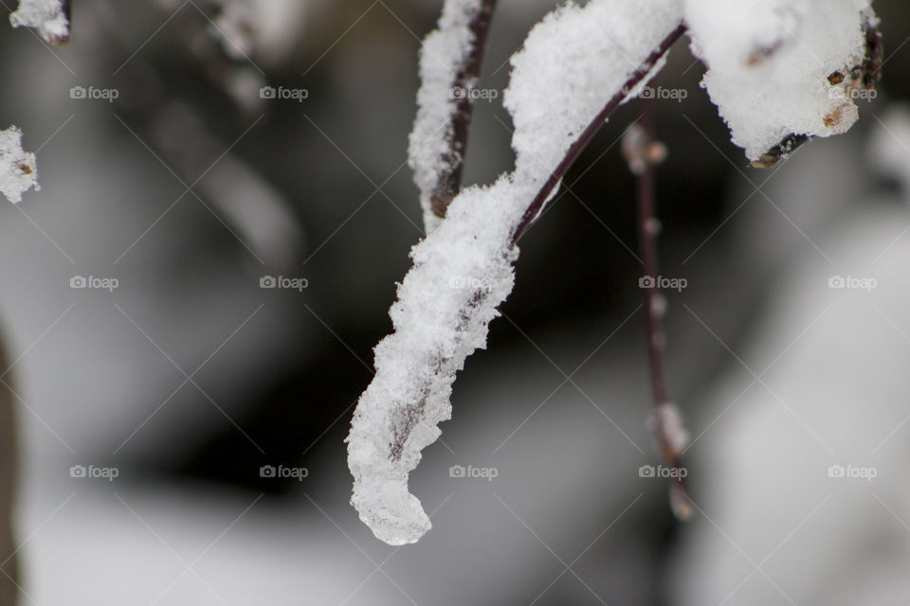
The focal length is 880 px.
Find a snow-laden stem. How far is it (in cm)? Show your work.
Position in the image: (591, 132)
Edge pixels: (512, 240), (681, 24)
Size in the image = sqrt((681 - 512)^2 + (240 - 24)^2) = 274 px
True size: about 4.7 cm
Depth = focal length * true size / size in the image = 880 * 4.7 / 274 = 15.1 cm
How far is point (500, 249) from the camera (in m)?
0.155
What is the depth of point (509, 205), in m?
0.155
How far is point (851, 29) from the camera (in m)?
0.154
